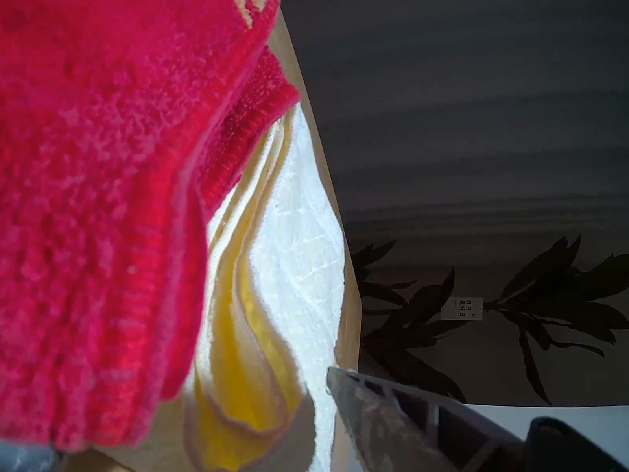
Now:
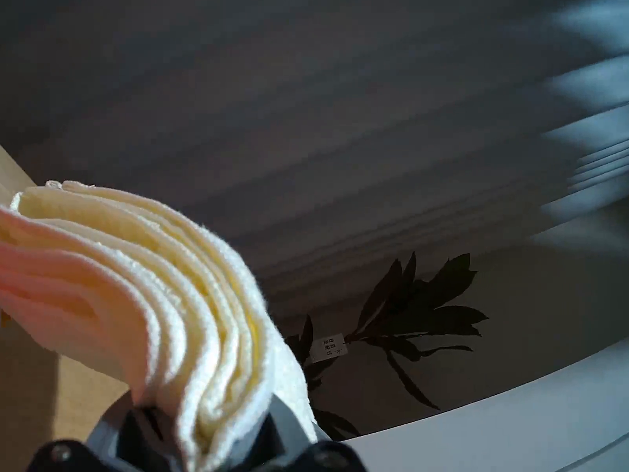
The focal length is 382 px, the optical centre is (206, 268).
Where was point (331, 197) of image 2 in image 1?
[523, 147]
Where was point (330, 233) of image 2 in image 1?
[506, 186]
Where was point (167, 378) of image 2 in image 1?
moved
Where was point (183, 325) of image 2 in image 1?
moved
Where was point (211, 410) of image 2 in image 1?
moved
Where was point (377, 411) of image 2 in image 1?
[489, 386]
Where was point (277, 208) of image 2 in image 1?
[461, 142]
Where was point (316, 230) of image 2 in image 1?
[493, 179]
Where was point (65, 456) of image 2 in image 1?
on the gripper
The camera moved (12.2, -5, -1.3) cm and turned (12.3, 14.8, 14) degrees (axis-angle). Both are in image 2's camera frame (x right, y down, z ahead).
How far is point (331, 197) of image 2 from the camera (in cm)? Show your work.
Same point in image 1: (523, 147)
Lens distortion: too large to triangulate
Estimated depth ≈ 115.3 cm
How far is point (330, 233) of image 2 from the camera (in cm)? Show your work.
Same point in image 1: (506, 186)
Lens distortion: too large to triangulate
Estimated depth ≈ 127.2 cm
